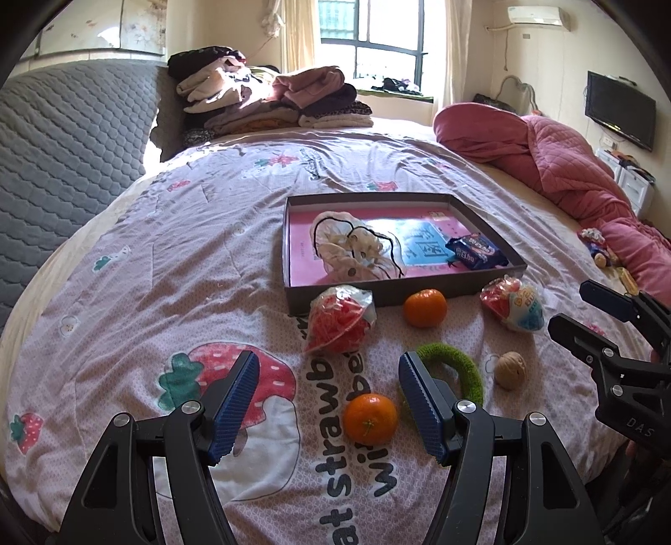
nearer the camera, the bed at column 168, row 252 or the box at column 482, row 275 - The box
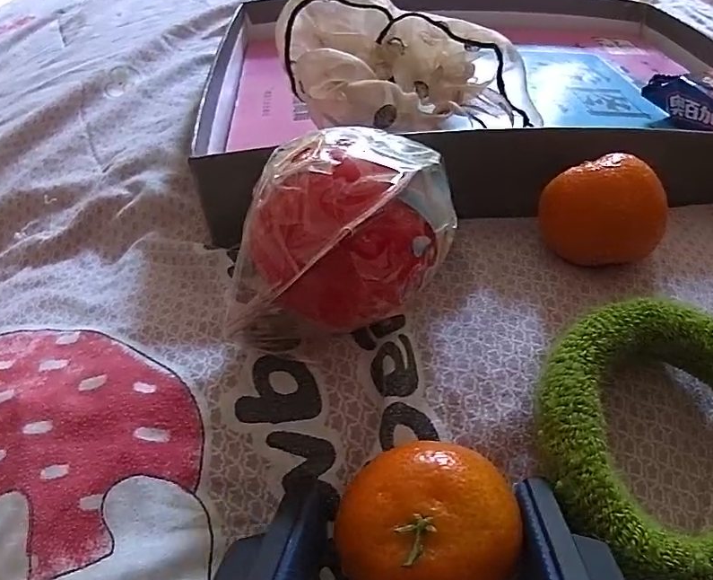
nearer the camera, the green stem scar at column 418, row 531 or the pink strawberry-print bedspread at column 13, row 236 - The green stem scar
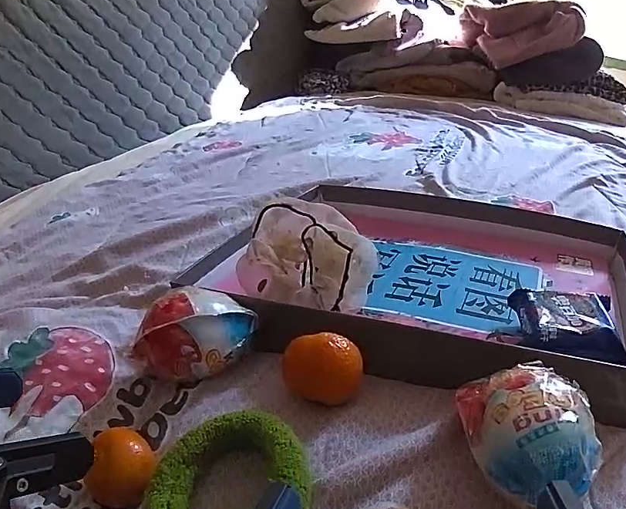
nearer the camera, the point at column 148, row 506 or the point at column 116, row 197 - The point at column 148, row 506
